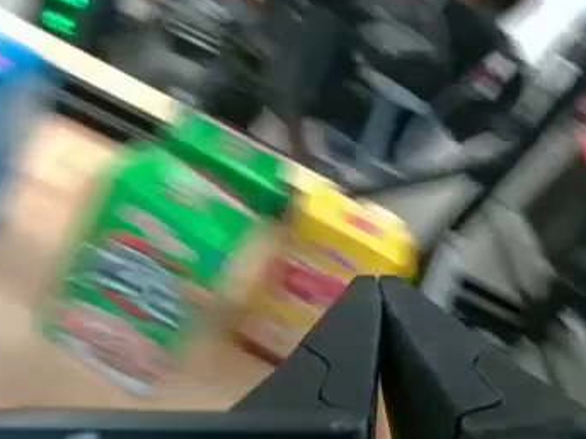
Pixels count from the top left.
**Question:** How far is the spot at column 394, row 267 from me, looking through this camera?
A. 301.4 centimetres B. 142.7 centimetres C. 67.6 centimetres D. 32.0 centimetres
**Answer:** D

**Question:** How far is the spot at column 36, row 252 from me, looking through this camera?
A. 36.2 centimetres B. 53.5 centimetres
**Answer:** A

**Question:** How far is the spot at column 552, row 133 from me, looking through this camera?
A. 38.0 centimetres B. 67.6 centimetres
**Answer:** B

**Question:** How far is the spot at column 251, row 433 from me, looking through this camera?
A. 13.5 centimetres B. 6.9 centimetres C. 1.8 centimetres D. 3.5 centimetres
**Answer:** D

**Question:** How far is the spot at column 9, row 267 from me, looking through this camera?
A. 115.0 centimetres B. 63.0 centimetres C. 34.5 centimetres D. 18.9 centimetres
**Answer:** C

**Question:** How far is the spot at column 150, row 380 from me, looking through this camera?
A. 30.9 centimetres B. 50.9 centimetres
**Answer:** A

